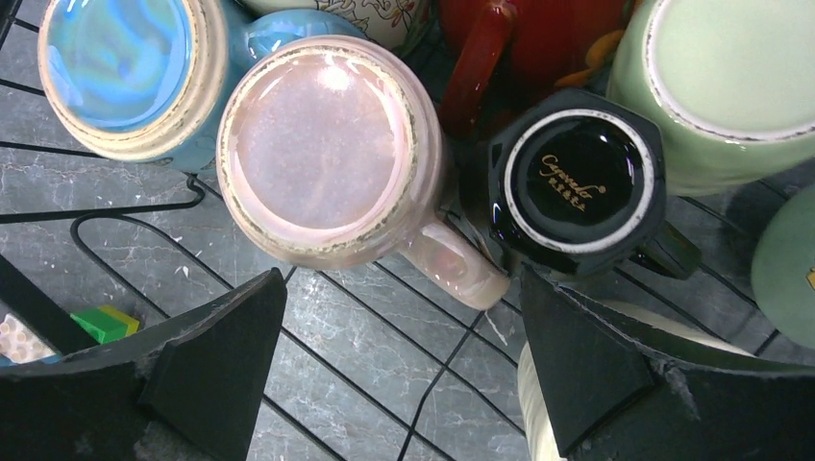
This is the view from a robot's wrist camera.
Input: Describe the pink-beige cup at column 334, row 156's position with the gripper's fingertips as the reference point: three values x, y, z in mm, camera axes x right, y down, z forward.
Output: -23, -43, -6
